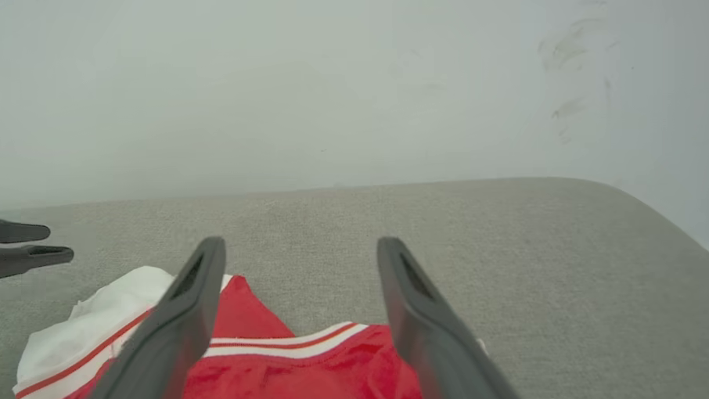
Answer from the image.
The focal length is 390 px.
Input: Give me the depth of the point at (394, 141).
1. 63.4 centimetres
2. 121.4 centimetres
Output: 1.
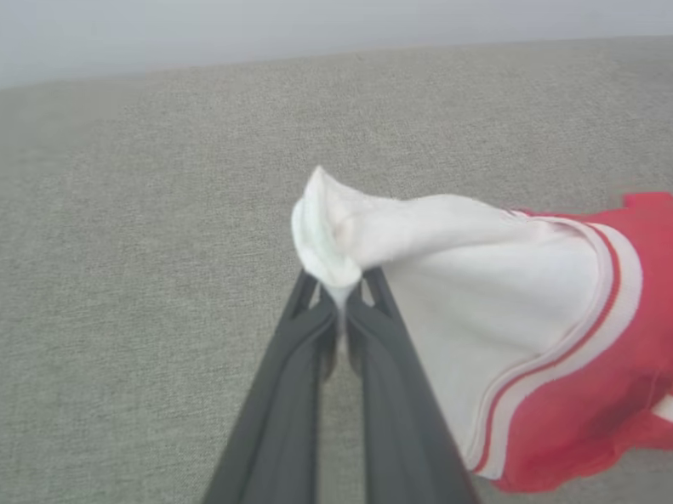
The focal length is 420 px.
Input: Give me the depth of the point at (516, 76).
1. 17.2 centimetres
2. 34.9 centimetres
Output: 2.
